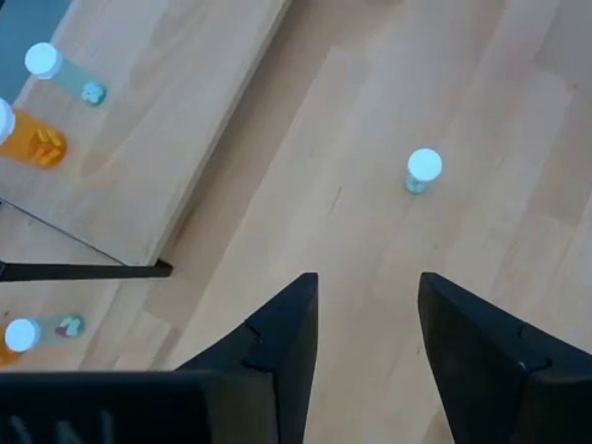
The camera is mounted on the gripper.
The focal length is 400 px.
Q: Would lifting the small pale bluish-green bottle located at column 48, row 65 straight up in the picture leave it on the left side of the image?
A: yes
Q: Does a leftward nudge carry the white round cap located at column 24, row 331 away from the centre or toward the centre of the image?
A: away from the centre
